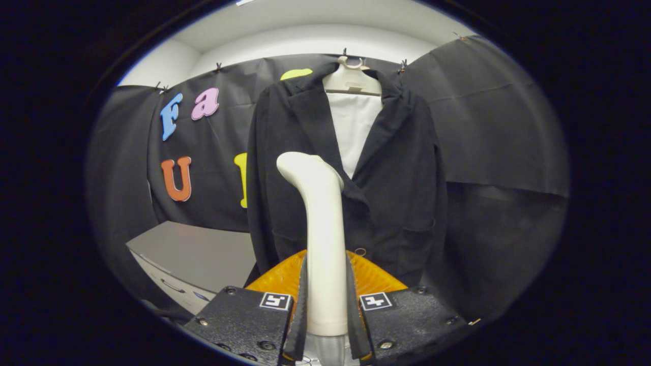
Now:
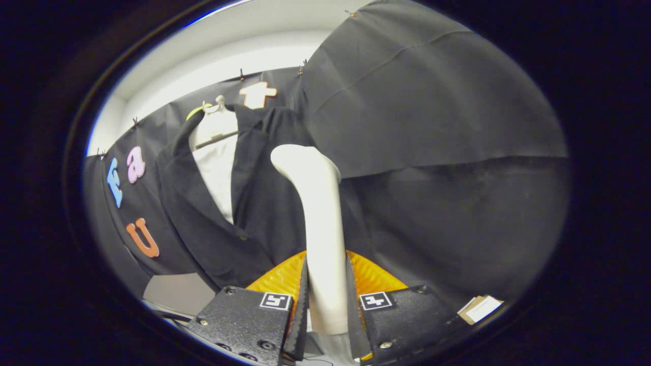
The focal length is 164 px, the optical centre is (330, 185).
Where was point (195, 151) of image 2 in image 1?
[328, 93]
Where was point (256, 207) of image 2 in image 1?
[385, 170]
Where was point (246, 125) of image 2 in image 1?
[392, 92]
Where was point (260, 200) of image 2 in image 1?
[391, 165]
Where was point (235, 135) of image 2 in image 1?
[377, 96]
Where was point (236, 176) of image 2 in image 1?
[378, 131]
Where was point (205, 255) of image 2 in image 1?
[286, 210]
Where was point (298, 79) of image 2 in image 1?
[398, 74]
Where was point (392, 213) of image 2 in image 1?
[458, 224]
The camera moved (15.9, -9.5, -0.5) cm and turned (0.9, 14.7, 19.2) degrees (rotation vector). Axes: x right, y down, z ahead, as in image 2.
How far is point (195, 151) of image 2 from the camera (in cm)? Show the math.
Same point in image 1: (328, 93)
Lens distortion: too large to triangulate
Estimated depth ~ 26.3 cm
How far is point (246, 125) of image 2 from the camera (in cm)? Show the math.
Same point in image 1: (392, 92)
Lens distortion: too large to triangulate
Estimated depth ~ 29.9 cm
